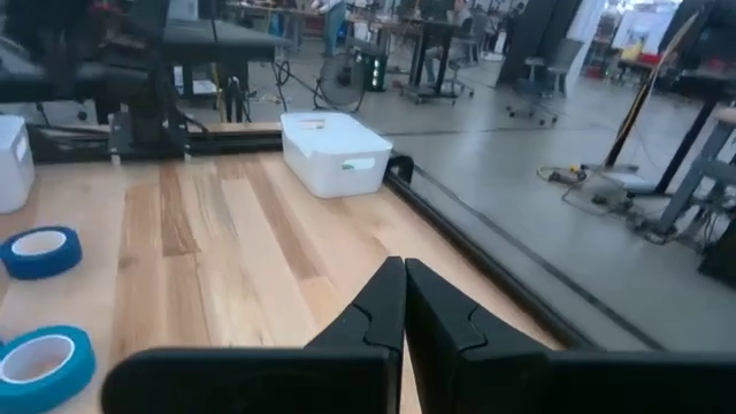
Work out how far the blue tape roll at (41, 252) is from the camera's viewpoint. Reply in plain English.
The camera sees the blue tape roll at (41, 252) at a depth of 37.3 cm.
By how much, and which way, is the blue tape roll at (41, 252) off to the side of the gripper? Reply in plain English.
To line the gripper up with the blue tape roll at (41, 252), it needs to move 34.0 cm left.
